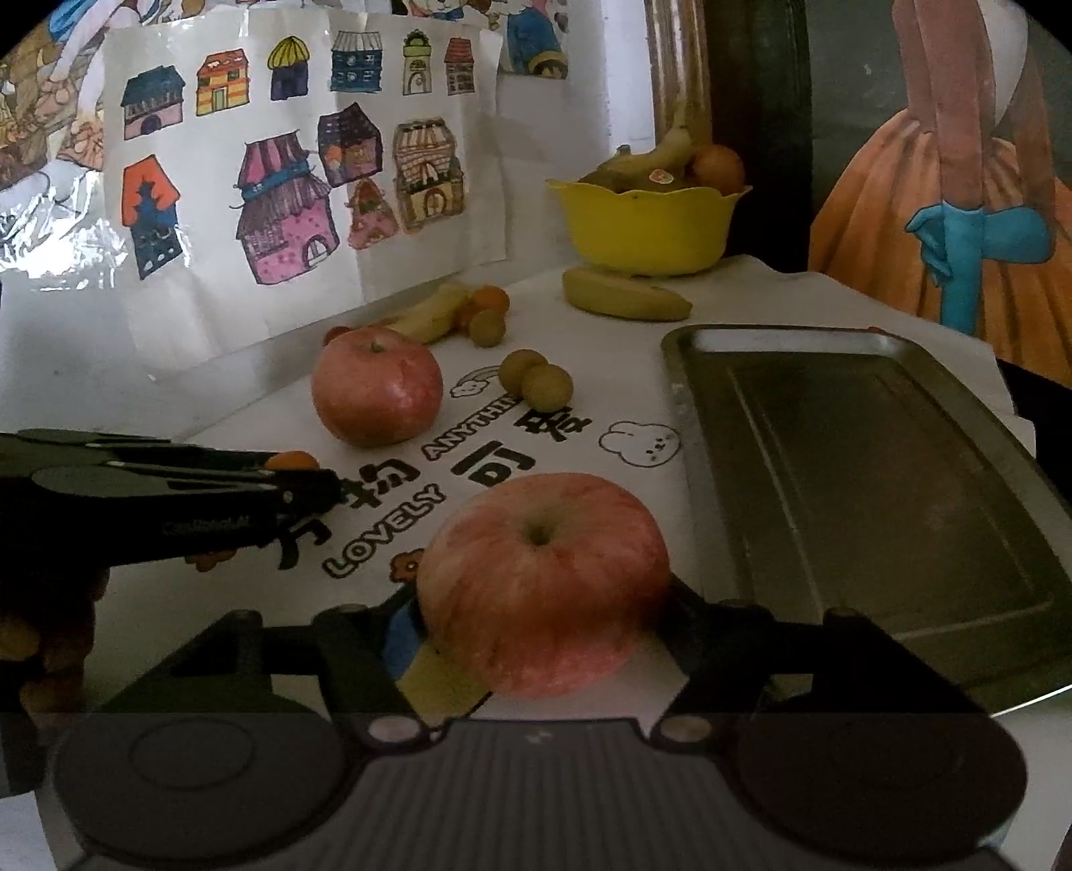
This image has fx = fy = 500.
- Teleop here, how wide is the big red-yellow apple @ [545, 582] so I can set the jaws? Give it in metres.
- roughly 0.053 metres
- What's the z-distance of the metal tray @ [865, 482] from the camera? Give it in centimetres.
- roughly 19.7 centimetres
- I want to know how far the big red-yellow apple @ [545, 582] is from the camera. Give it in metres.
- roughly 0.102 metres
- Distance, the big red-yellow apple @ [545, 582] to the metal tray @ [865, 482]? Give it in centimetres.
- roughly 18.1 centimetres
